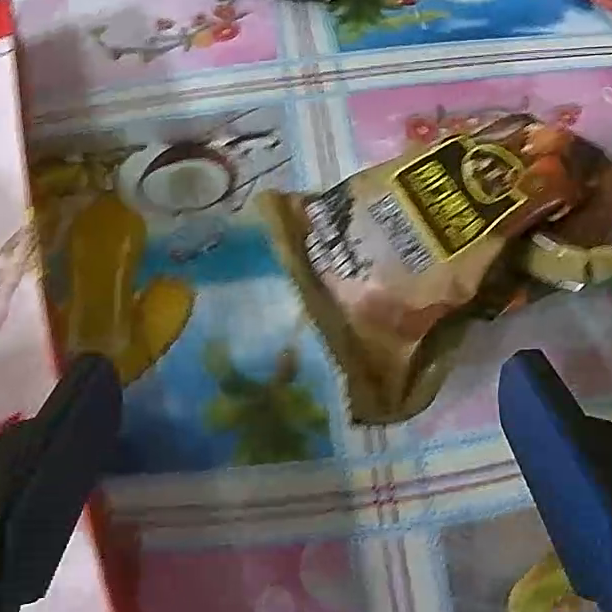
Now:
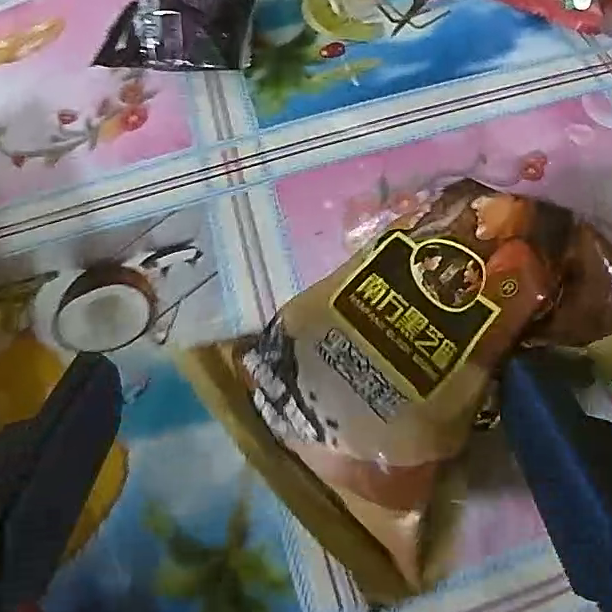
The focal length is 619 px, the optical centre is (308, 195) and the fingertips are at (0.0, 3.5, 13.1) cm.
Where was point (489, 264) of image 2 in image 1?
[528, 169]
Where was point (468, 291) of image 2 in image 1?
[505, 188]
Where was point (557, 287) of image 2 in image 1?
[577, 200]
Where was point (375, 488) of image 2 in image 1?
[392, 318]
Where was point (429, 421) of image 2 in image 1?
[448, 274]
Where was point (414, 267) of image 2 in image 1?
[466, 164]
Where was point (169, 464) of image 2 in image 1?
[230, 310]
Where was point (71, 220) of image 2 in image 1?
[162, 106]
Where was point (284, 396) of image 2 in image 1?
[334, 240]
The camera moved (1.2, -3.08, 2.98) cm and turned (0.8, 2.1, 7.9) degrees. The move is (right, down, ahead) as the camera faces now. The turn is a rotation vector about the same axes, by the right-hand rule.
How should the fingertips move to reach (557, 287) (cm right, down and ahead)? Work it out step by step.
Match in image 1: (577, 200)
Lens distortion: too large to triangulate
Depth ≈ 13.3 cm
Right of the camera ≈ 5.7 cm
Down from the camera ≈ 2.1 cm
Offset = (right, down, depth) − fingertips = (5.7, 2.1, 13.3) − (0.0, 3.5, 13.1) = (5.7, -1.4, 0.2) cm
Would closing now pinch that exact spot? no
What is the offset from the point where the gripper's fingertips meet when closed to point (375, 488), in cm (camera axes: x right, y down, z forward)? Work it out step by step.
Match in image 1: (392, 318)
Lens distortion: too large to triangulate
Depth ≈ 12.0 cm
Right of the camera ≈ 1.4 cm
Down from the camera ≈ 6.2 cm
Offset = (right, down, depth) − fingertips = (1.4, 6.2, 12.0) − (0.0, 3.5, 13.1) = (1.4, 2.7, -1.1) cm
Would closing now pinch that exact spot? no
